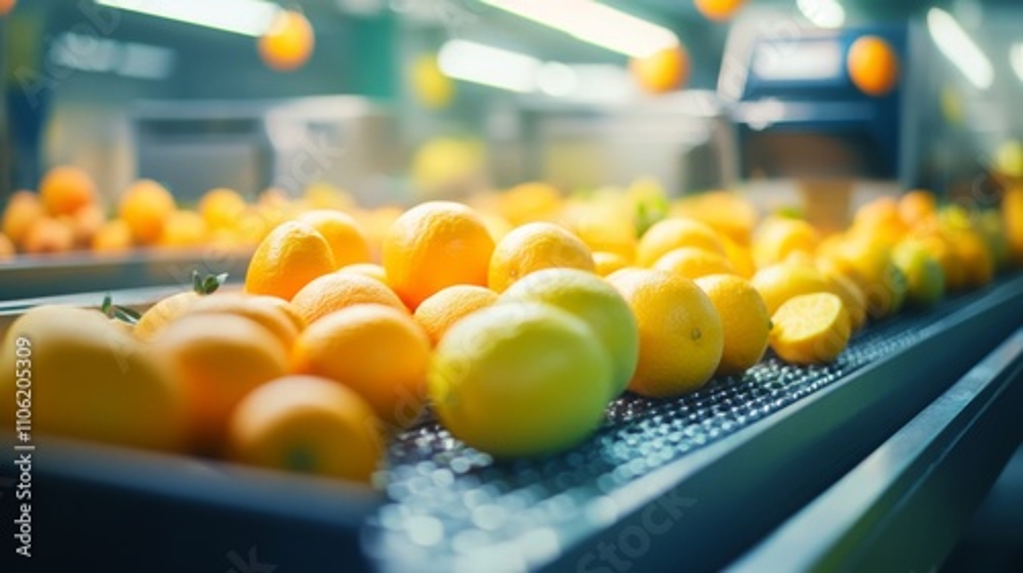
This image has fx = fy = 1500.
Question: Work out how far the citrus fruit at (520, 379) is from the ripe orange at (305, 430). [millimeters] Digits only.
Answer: 103

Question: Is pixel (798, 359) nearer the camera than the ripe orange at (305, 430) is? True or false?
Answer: false

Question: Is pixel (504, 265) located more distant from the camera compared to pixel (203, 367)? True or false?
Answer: true

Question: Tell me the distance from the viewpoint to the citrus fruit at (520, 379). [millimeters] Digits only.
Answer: 699

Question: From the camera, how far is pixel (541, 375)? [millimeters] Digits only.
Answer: 700

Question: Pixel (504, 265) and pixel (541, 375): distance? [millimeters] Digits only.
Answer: 124

